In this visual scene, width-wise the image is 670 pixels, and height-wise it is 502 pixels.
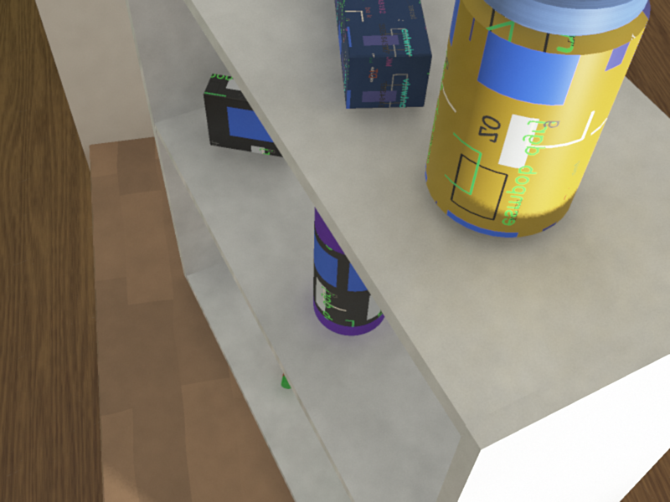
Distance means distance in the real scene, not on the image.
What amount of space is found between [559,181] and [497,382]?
0.308 ft

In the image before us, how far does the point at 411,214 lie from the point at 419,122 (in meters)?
0.065

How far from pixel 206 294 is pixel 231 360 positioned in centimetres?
10.1

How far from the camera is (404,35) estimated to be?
0.423 m

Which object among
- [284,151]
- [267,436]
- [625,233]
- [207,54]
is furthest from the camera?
[267,436]

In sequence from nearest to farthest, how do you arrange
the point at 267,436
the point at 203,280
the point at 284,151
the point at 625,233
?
the point at 625,233, the point at 284,151, the point at 267,436, the point at 203,280

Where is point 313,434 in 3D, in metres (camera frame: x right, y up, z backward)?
(-0.024, -0.210, -0.911)

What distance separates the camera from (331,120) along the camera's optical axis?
0.437 meters

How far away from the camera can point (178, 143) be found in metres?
0.799

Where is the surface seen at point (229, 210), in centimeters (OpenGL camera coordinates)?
(-9.9, 3.8, -75.0)

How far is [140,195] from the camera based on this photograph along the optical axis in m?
1.129

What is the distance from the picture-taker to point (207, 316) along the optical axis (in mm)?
1000

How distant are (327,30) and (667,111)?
2.374 meters

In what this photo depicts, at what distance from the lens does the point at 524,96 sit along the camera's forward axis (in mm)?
314

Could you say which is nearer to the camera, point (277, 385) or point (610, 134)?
point (610, 134)

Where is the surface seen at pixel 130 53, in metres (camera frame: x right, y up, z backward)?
(-0.274, 0.265, -1.068)

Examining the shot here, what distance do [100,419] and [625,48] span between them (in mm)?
782

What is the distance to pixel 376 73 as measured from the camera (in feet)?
1.384

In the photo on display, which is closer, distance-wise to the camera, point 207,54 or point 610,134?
point 610,134

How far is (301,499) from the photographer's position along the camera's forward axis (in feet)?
2.843

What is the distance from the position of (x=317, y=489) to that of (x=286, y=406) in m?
0.105

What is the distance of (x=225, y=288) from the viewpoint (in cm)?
102.6

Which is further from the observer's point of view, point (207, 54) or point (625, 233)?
point (207, 54)
